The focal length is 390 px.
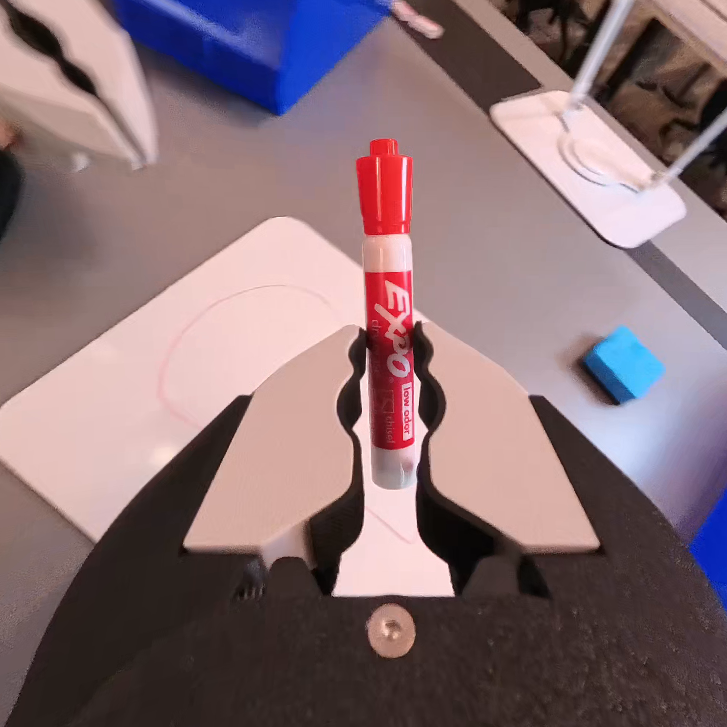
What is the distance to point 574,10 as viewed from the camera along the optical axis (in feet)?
6.741

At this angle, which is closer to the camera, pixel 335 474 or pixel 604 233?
pixel 335 474

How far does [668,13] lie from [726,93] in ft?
6.226

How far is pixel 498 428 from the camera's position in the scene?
8.4 centimetres

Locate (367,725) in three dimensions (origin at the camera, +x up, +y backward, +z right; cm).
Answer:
(-3.8, -4.3, 0.1)

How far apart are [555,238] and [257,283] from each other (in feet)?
0.948

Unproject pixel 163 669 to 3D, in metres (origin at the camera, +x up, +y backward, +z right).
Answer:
(-0.036, -0.049, -0.023)

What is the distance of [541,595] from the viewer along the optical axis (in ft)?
0.188

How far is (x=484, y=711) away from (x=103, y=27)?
256mm

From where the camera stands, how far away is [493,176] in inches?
15.47

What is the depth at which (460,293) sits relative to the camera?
0.321 metres

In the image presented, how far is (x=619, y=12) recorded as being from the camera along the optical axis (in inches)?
13.62

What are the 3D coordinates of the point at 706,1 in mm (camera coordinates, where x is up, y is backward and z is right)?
(279, -278, 265)

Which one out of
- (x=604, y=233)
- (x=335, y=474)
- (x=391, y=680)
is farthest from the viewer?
(x=604, y=233)

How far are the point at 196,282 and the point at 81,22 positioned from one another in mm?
137

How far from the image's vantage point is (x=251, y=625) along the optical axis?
0.052 m

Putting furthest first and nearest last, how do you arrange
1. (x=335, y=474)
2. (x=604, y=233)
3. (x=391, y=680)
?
(x=604, y=233) → (x=335, y=474) → (x=391, y=680)

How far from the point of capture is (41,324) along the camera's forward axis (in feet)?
0.808

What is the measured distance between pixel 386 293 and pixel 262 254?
0.635 feet

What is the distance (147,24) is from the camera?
0.332 metres

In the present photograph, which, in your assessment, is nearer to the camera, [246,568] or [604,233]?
[246,568]

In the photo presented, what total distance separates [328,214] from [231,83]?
14.9cm
